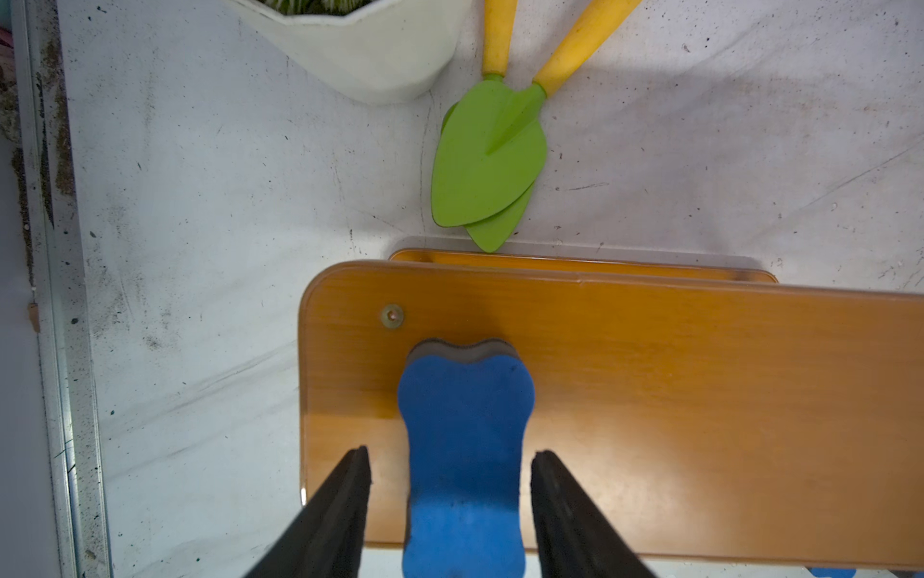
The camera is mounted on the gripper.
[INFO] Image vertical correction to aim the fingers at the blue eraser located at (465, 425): up
